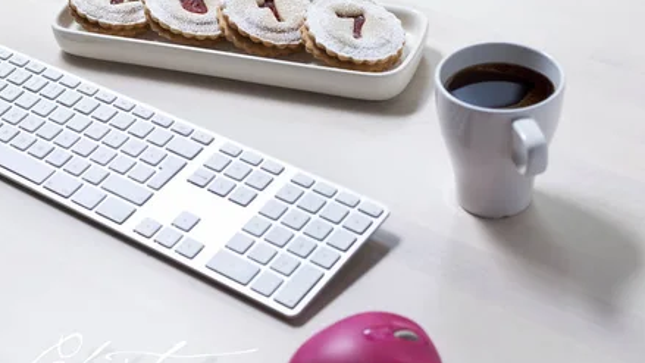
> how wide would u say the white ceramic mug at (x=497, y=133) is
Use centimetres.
It's about 7.7 centimeters across.
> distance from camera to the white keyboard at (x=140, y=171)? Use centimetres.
Estimated at 114.3 centimeters.
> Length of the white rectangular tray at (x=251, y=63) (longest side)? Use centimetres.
My estimate is 28.9 centimeters.
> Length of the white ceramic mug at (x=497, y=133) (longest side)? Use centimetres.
Around 12.1 centimeters long.
